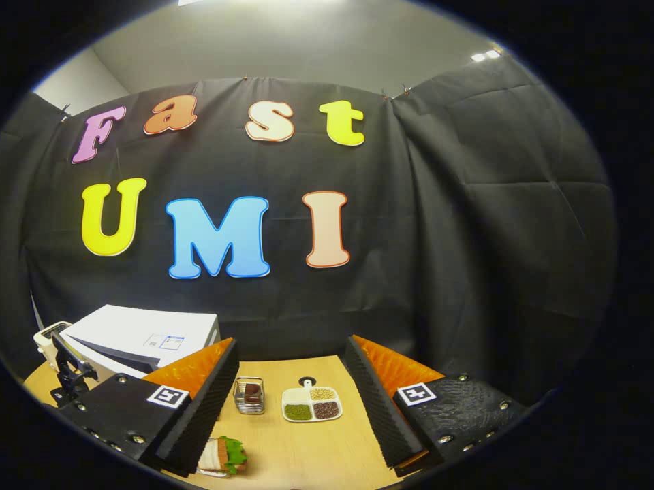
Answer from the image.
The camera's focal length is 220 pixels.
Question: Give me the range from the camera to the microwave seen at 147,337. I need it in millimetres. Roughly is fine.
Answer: ~329 millimetres

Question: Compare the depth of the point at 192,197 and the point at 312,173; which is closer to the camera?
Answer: the point at 192,197

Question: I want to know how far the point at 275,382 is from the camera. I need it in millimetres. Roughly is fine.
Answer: ~533 millimetres

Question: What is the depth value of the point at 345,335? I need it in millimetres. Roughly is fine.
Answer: ~781 millimetres

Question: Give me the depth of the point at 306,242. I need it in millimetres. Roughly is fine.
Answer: ~734 millimetres

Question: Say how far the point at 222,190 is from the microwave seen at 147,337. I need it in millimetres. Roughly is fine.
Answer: ~545 millimetres

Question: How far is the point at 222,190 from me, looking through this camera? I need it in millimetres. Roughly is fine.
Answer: ~632 millimetres

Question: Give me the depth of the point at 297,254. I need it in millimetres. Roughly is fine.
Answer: ~723 millimetres

